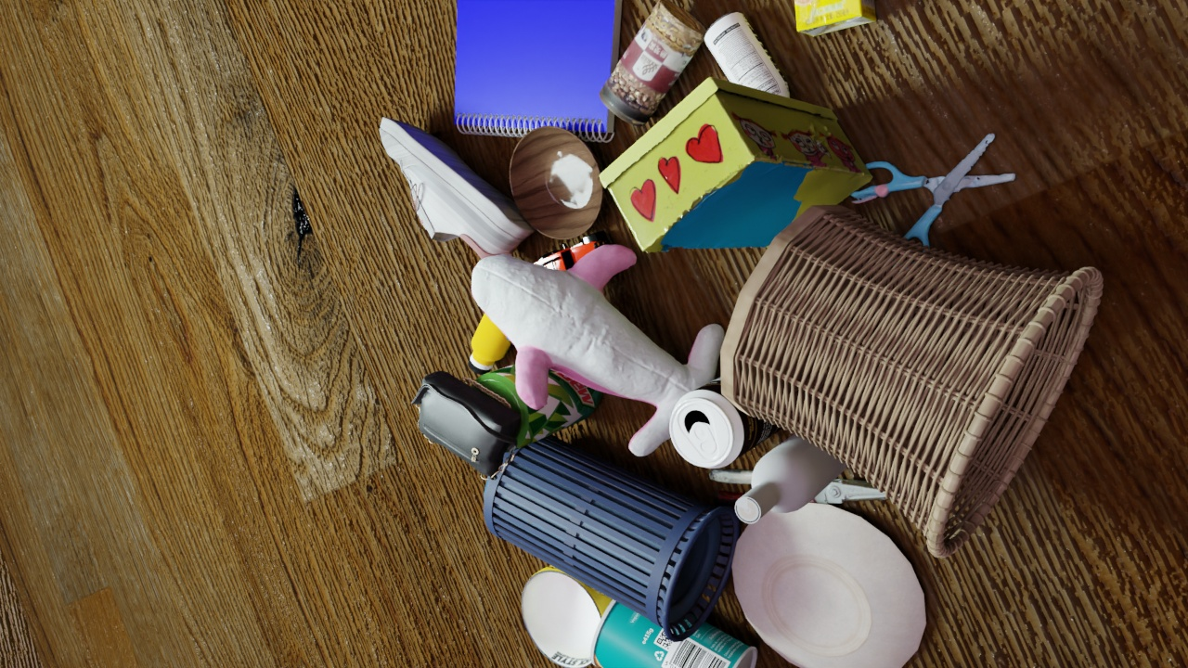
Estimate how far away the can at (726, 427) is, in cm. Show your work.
Opposite edges: (681, 397), (749, 450)
Physical span across the view ≈ 8.0 cm
Span in the image = √((749 − 681)² + (450 − 397)²) = 86 px
Focal length ≈ 850 px
Depth = focal length × physical span ÷ span in the image = 850 × 8.0 ÷ 86 = 79.1 cm
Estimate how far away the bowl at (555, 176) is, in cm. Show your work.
Opposite edges: (555, 127), (555, 239)
Physical span across the view ≈ 11.9 cm
Span in the image = 239 − 127 = 112 px
Depth = focal length × physical span ÷ span in the image = 850 × 11.9 ÷ 112 = 90.3 cm
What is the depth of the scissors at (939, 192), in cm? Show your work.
Opposite edges: (850, 196), (1015, 176)
Physical span across the view ≈ 13.9 cm
Span in the image = √((1015 − 850)² + (196 − 176)²) = 166 px
Depth = focal length × physical span ÷ span in the image = 850 × 13.9 ÷ 166 = 71.2 cm
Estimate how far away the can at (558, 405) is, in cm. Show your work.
Opposite edges: (516, 436), (603, 396)
Physical span across the view ≈ 10.1 cm
Span in the image = √((603 − 516)² + (436 − 396)²) = 96 px
Depth = focal length × physical span ÷ span in the image = 850 × 10.1 ÷ 96 = 89.4 cm
